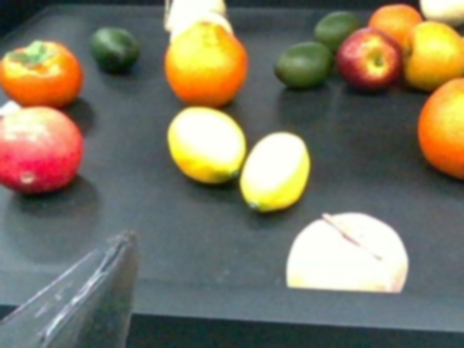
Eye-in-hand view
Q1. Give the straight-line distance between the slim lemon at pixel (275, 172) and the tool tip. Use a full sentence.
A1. Distance from the claw tips to the slim lemon at pixel (275, 172) is estimated at 35.5 centimeters.

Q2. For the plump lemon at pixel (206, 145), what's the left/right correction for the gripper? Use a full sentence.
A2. The off-center distance of the plump lemon at pixel (206, 145) from the gripper centerline is 9.9 centimeters left.

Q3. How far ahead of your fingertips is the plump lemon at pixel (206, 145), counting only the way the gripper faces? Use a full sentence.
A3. Counting only the direction the gripper points, the plump lemon at pixel (206, 145) is ahead of the jaw tips by 33.6 centimeters.

